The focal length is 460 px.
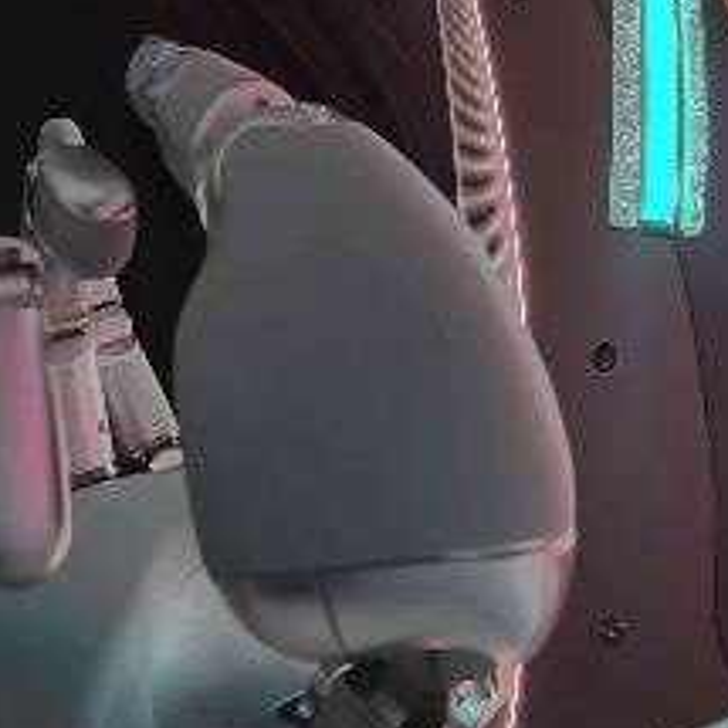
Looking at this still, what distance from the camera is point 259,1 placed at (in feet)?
3.155

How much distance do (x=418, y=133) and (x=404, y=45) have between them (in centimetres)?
33.2

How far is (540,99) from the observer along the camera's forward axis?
1.882m

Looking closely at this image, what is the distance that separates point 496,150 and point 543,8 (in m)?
0.633

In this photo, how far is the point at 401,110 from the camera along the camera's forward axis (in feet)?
5.449

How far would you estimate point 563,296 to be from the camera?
1.728 metres

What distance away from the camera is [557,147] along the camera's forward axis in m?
1.819

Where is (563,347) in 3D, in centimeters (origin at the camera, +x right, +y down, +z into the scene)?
(74.2, -1.6, 170.3)

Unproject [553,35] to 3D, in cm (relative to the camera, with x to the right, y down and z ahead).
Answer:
(95.9, -110.1, 186.3)

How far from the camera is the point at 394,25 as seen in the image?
5.626ft

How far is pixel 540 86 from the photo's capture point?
1.886 m

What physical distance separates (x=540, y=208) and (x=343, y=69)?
96.4 centimetres

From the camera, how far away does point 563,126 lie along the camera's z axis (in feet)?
5.938

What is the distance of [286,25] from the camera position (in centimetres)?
106.0

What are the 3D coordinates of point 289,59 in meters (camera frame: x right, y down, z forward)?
(-0.167, -0.627, 1.063)
